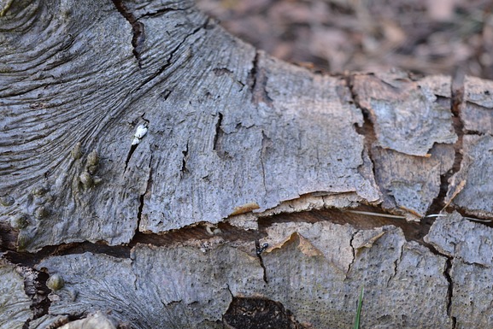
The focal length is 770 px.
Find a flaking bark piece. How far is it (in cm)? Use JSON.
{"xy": [407, 110], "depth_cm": 41.8}
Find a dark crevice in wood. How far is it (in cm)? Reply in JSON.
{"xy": [458, 150], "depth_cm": 40.0}
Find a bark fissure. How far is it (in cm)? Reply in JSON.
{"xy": [276, 322], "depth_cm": 38.1}
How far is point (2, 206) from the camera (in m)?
0.371
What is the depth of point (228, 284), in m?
0.375
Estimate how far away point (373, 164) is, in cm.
39.2
